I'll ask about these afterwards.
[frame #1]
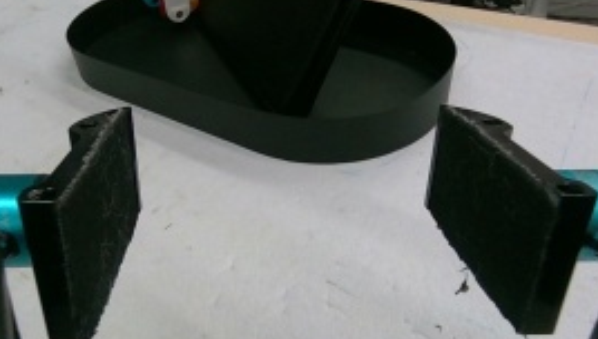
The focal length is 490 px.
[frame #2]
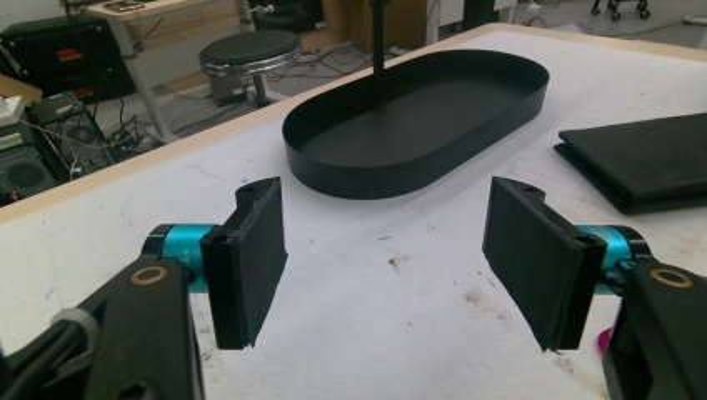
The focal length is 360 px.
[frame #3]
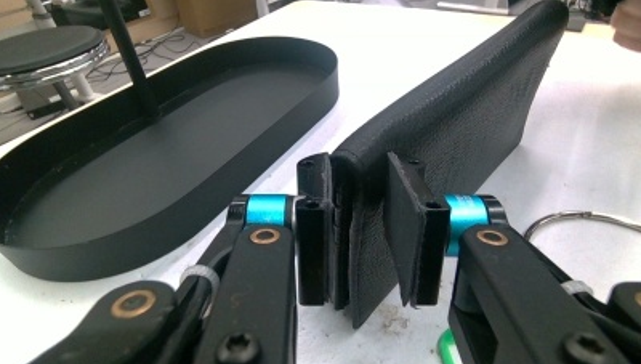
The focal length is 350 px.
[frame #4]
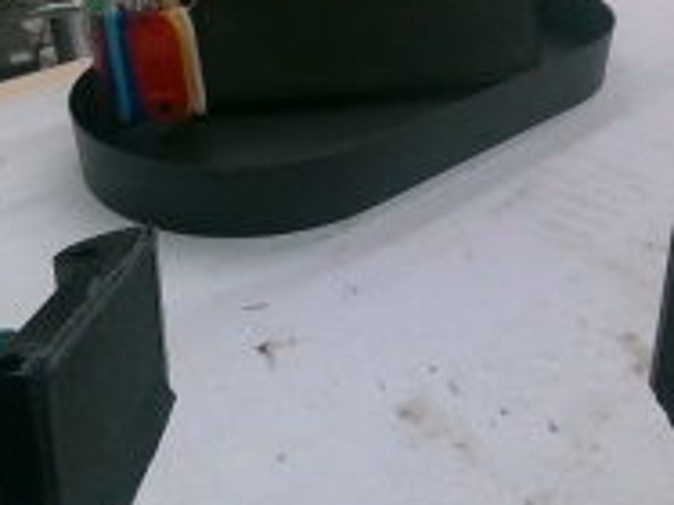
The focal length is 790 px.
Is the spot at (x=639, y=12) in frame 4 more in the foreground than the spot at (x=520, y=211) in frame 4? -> no
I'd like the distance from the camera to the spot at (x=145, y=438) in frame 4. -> 3.7 inches
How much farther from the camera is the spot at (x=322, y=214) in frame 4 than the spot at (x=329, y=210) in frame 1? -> 2.3 inches
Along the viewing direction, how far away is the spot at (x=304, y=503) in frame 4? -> 7.7 inches
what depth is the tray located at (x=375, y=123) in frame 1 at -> 10.0 inches
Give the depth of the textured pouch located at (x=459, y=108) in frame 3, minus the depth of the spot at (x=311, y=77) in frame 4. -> -9.6 inches
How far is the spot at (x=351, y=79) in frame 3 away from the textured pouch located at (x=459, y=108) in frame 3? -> 9.0 inches
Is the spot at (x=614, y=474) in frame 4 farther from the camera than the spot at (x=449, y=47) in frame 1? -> no
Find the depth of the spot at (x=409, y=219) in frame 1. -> 9.2 inches
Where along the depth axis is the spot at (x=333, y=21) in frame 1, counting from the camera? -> 10.4 inches
